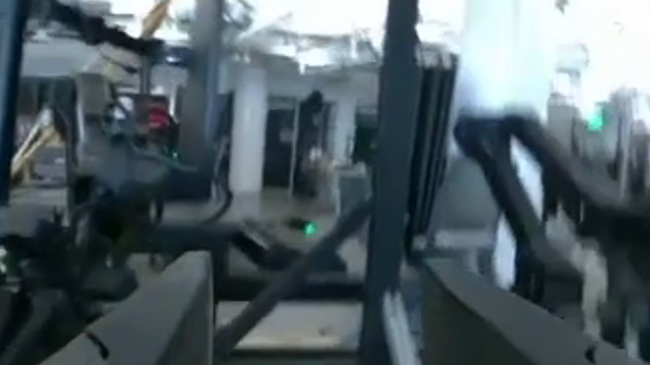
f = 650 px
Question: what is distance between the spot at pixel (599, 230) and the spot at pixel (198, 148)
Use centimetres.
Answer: About 63 centimetres.

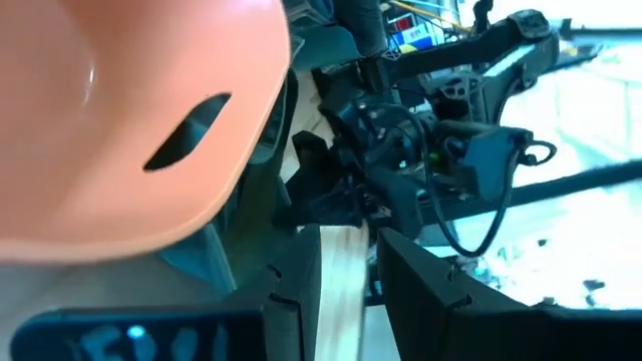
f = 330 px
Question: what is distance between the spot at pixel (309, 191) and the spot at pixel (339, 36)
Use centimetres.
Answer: About 27 centimetres.

